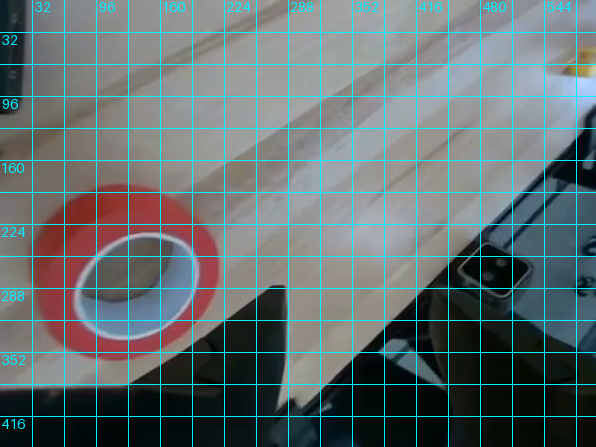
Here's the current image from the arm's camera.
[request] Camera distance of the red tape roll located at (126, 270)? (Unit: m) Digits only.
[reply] 0.160
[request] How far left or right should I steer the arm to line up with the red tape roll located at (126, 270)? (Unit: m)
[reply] 0.087 to the left
